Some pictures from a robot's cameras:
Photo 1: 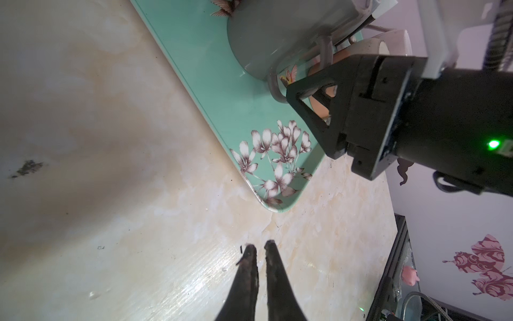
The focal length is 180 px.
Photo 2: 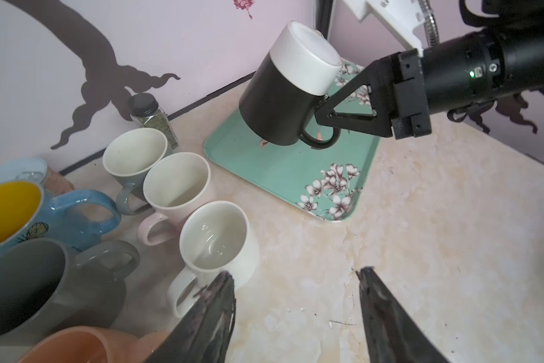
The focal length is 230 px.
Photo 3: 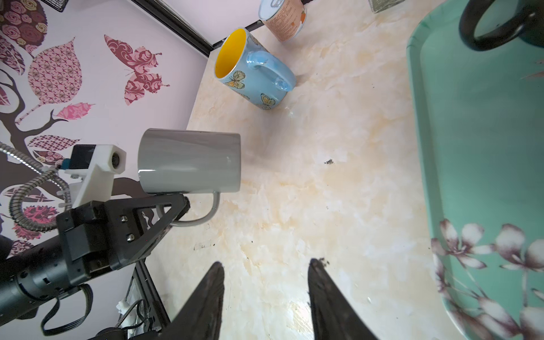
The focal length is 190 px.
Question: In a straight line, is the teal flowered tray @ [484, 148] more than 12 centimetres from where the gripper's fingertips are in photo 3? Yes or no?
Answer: Yes.

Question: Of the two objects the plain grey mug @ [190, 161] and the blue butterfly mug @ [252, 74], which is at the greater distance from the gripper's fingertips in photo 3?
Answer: The blue butterfly mug.

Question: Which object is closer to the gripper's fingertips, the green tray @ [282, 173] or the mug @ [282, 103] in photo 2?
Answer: The mug.

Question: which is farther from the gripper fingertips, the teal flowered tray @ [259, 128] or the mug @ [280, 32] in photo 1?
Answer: The mug.

